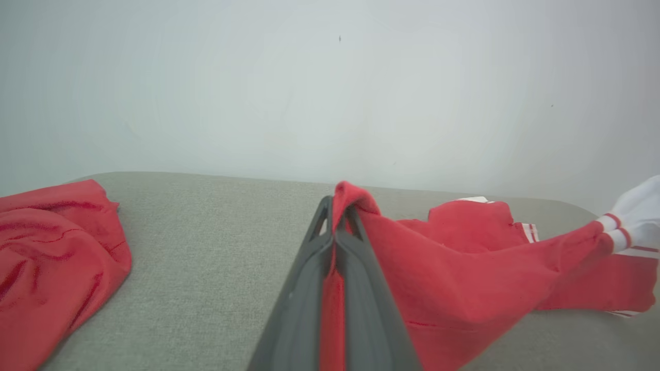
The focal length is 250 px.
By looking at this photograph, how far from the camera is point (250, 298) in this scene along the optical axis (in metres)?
0.218

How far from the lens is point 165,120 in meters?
0.507

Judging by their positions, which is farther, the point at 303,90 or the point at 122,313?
the point at 303,90

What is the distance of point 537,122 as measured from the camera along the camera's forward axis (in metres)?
0.640

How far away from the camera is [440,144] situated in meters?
0.630

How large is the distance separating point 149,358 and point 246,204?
207 millimetres

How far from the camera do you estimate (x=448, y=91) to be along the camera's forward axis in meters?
0.567

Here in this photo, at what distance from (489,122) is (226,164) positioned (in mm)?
659

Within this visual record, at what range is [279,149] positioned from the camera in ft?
1.883

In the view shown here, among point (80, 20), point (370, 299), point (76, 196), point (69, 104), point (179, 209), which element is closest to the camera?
point (370, 299)

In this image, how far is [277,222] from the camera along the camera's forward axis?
318mm

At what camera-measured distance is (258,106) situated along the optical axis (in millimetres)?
523

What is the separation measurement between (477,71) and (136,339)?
0.728m

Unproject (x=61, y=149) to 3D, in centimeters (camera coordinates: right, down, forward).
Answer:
(-57.8, -10.4, 49.6)

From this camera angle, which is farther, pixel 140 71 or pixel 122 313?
pixel 140 71

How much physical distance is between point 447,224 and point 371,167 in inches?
12.12

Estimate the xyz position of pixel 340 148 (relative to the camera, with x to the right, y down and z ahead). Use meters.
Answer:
(0.022, -0.118, 0.595)
